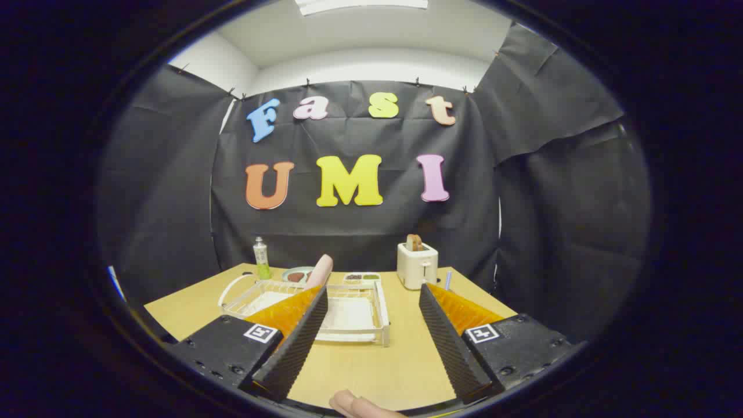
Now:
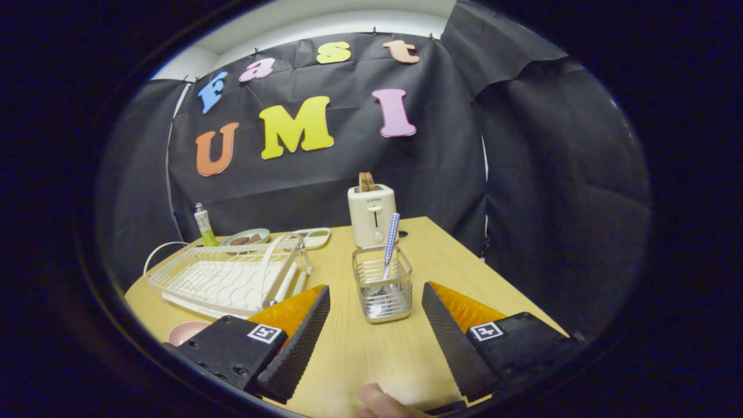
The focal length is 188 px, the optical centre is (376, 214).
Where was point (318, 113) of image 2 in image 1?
[372, 172]
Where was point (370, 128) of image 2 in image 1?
[413, 191]
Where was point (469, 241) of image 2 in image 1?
[482, 284]
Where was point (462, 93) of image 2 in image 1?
[488, 158]
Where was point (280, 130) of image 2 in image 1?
[336, 183]
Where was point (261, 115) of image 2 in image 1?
[318, 162]
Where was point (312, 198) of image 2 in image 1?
[360, 246]
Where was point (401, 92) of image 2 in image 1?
[440, 158]
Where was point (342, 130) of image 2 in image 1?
[390, 190]
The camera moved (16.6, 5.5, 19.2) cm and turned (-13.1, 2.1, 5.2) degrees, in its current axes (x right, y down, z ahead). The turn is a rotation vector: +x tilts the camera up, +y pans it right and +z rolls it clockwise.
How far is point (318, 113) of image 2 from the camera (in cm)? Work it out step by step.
Same point in image 1: (372, 172)
Lens distortion: too large to triangulate
Estimated depth ≈ 69.0 cm
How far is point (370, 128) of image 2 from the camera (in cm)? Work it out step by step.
Same point in image 1: (413, 191)
Lens distortion: too large to triangulate
Estimated depth ≈ 72.8 cm
